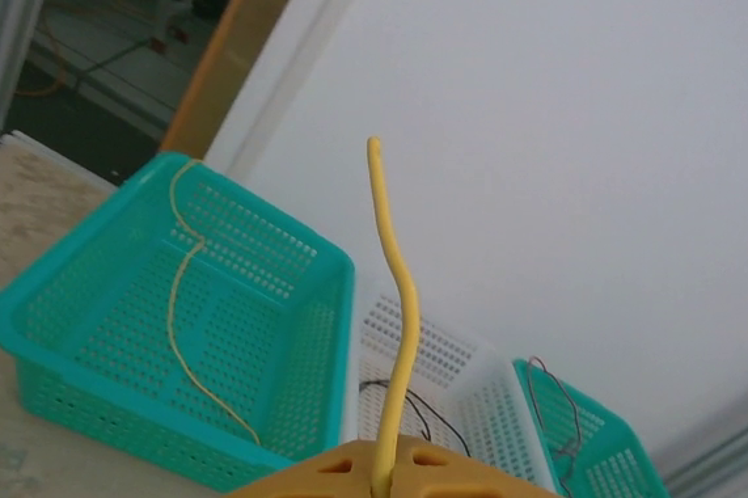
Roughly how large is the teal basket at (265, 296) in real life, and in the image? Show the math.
Physical size ≈ 26.5 cm
Edges: (42, 257), (345, 383)
Apparent size = sqrt((345 - 42)^2 + (383 - 257)^2) = 328 px
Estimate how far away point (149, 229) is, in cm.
58.9
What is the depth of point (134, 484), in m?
0.40
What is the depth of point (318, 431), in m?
0.43
